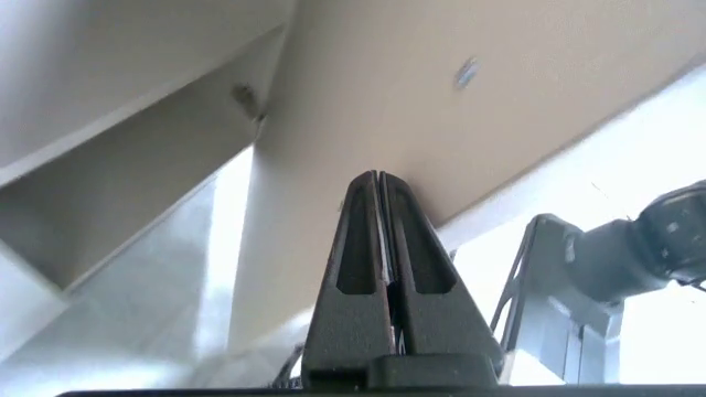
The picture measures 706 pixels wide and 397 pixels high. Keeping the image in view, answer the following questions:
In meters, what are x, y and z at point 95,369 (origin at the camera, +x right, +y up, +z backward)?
(-0.401, -0.261, -0.557)

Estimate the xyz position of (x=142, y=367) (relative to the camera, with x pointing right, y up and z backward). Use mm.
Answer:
(-348, -274, -594)

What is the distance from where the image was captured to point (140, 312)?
609 millimetres

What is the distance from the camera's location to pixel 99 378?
0.559 metres

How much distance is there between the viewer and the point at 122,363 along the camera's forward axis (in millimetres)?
579

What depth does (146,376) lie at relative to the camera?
59.4cm

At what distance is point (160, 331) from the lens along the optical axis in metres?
0.618

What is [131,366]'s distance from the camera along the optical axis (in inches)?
23.04

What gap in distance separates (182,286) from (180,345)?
0.103 metres

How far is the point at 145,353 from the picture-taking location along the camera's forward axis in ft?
1.962

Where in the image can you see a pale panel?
(364, 99)

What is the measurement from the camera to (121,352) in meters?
0.581
